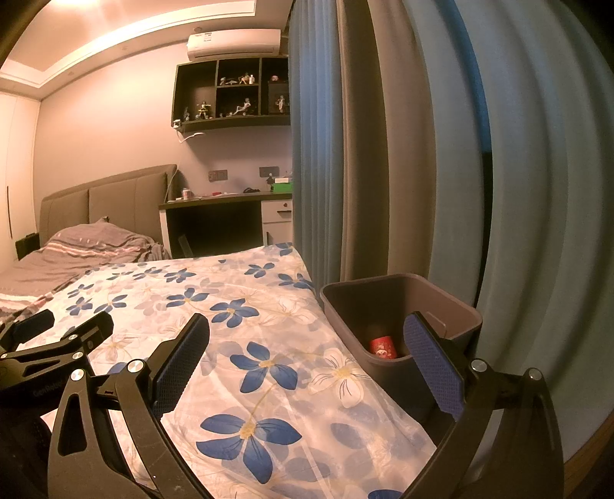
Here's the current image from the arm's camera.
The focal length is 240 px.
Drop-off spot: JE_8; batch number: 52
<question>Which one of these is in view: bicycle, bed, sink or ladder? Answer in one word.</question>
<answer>Bed</answer>
<question>distance from camera to the small red can @ (382, 347)? I need it in inches.</question>
<answer>around 18.4 in</answer>
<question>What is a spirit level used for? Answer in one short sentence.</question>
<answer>It is used to check whether a surface is level or upright.</answer>
<question>Who's farther from the camera here, the surface at (280, 314) or the surface at (366, 165)?</question>
<answer>the surface at (366, 165)</answer>
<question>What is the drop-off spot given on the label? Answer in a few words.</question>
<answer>JE_8</answer>
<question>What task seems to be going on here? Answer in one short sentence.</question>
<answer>A gripper seems to be putting a red item into a bin or taking it out.</answer>
<question>What depth does the camera see the grey-brown plastic trash bin @ (399, 307) at? I need it in inches.</question>
<answer>around 19.9 in</answer>
<question>Can you tell how much farther the camera is from the curtain @ (383, 153) than from the grey bin @ (456, 305)? I need it in inches.</question>
<answer>around 5.9 in</answer>
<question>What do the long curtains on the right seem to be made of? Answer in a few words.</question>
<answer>Woven fabric</answer>
